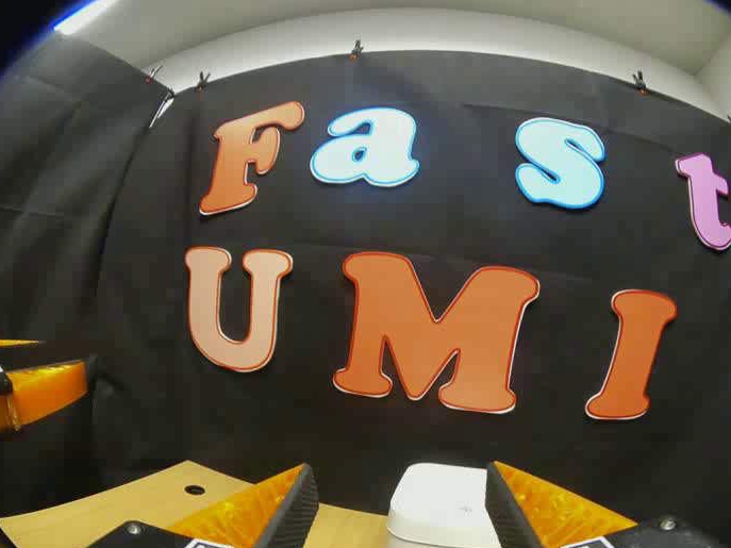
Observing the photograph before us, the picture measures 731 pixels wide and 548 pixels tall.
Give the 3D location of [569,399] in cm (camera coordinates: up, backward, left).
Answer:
(-25.9, -51.7, -38.7)

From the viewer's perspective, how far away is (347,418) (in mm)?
622

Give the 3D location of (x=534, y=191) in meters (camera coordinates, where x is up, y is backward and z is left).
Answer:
(0.198, -0.599, -0.326)

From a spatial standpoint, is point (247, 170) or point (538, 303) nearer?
point (538, 303)

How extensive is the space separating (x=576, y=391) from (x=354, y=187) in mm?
636

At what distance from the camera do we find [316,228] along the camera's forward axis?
0.688m

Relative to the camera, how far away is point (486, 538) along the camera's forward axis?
252mm

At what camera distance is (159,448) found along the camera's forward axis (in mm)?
691

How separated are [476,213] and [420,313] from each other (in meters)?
0.242

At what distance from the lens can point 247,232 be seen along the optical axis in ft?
2.381

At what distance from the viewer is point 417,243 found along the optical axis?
2.079 ft

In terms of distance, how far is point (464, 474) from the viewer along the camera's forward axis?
428 millimetres

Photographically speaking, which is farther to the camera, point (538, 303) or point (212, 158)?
point (212, 158)

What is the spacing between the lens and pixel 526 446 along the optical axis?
1.713 feet

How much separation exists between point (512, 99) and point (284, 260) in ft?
2.186

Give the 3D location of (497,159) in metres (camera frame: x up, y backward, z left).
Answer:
(0.278, -0.630, -0.261)

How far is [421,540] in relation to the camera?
0.276 meters

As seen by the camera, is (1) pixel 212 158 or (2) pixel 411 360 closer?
(2) pixel 411 360

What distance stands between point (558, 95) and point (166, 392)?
130.3cm

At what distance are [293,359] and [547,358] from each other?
50.0 cm

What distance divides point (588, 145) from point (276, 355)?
86.1 cm
